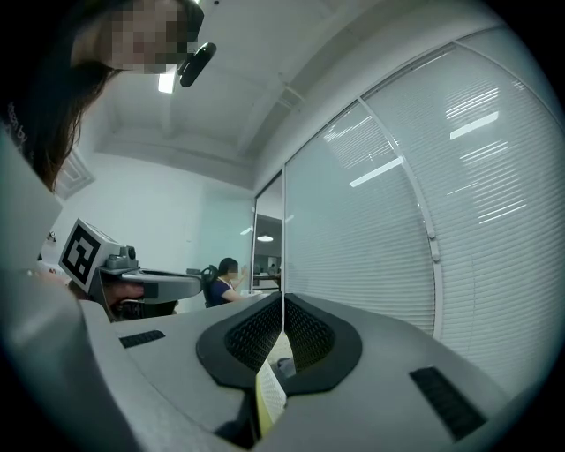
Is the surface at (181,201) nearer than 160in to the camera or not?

Yes

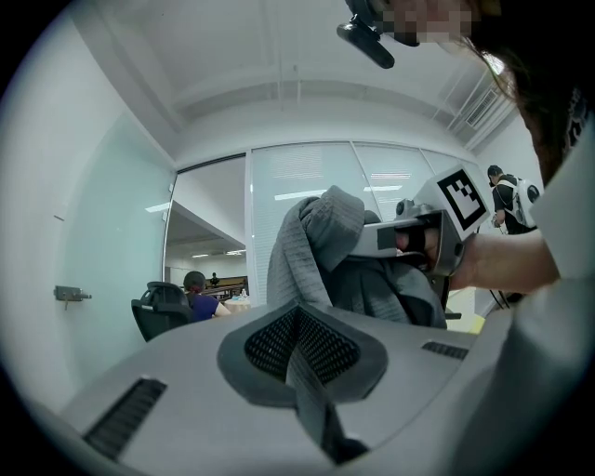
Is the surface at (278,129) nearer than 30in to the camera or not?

No

